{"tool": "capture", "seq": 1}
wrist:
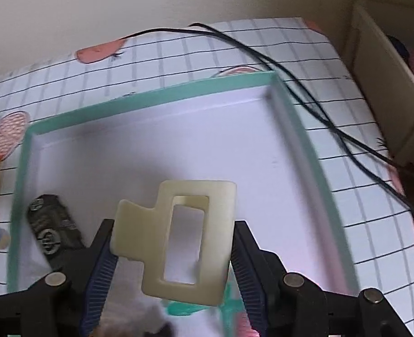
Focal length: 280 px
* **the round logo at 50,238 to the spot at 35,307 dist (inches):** 4.8
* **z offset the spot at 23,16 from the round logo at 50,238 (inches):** 5.5
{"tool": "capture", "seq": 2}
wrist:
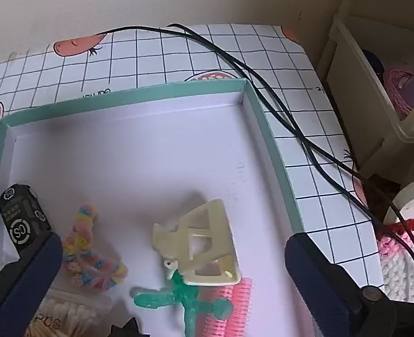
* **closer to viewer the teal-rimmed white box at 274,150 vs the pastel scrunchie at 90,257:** pastel scrunchie
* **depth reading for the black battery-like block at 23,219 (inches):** 6.3
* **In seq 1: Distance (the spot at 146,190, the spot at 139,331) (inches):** 3.6
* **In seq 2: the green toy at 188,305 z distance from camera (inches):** 6.1
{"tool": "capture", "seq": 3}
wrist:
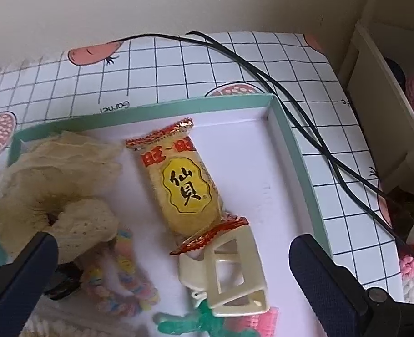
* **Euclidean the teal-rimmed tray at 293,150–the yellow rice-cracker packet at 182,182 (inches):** 3.5
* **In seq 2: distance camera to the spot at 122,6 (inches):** 11.2
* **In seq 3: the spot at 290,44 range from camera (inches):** 12.1
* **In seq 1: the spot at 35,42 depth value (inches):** 12.1
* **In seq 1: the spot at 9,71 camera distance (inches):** 11.5
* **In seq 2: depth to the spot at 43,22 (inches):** 10.7
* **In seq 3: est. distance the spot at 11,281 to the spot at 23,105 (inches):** 10.5
